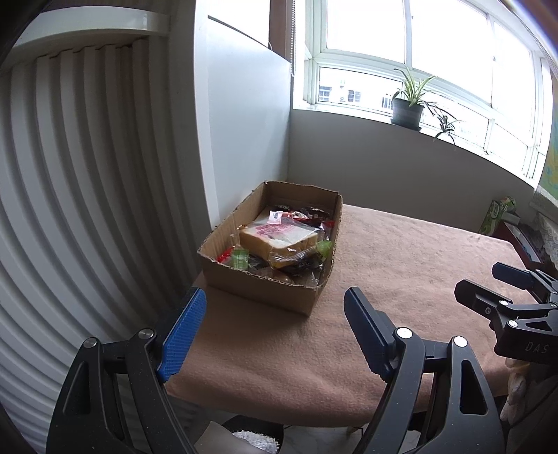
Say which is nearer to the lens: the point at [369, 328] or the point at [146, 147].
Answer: The point at [369, 328].
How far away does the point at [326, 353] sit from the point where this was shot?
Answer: About 21.5 cm.
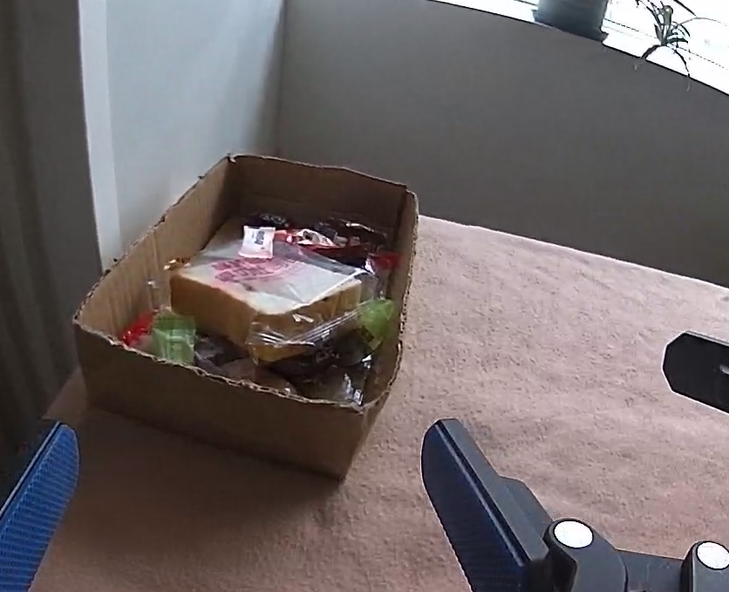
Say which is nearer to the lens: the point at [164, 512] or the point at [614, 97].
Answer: The point at [164, 512].
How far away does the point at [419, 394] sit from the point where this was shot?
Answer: About 33.9 cm.
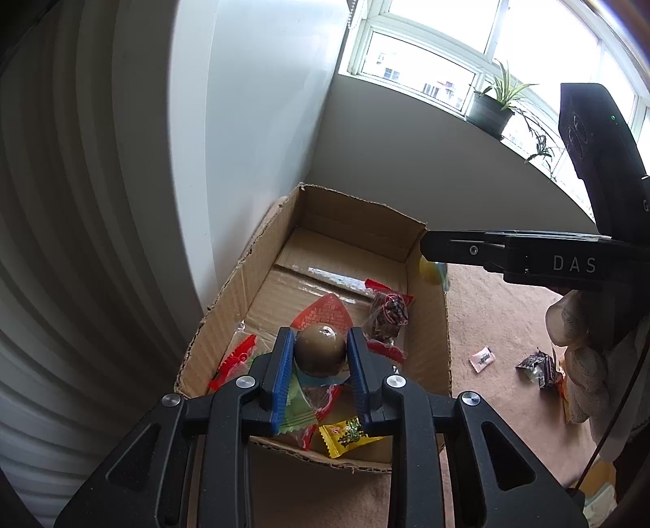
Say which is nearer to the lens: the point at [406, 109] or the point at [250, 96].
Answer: The point at [250, 96].
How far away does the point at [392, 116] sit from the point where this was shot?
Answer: About 58.9 cm.
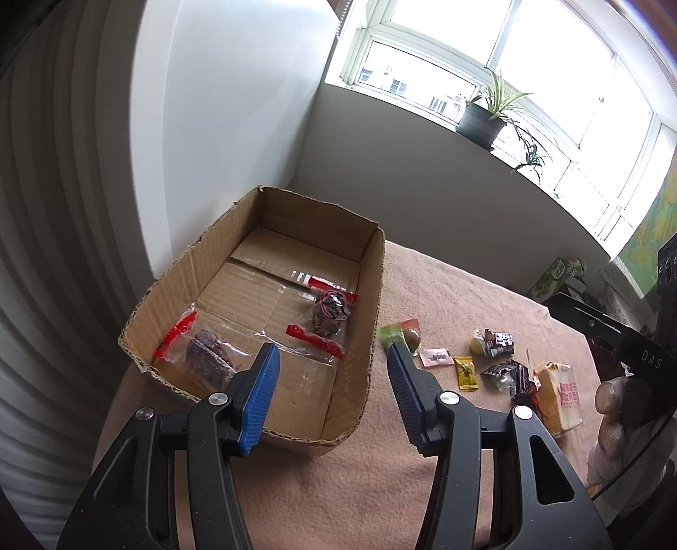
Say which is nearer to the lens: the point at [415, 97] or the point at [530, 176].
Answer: The point at [530, 176].
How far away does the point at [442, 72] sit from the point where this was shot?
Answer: About 98.8 cm.
